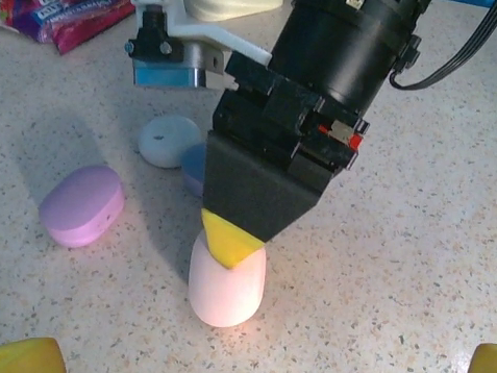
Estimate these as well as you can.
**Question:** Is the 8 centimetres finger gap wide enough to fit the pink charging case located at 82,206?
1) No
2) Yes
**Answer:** 2) Yes

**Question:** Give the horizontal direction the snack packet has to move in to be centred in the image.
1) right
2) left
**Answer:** 1) right

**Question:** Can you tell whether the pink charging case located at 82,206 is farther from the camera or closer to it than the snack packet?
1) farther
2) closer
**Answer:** 2) closer

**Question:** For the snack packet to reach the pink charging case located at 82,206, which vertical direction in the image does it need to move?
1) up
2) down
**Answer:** 2) down

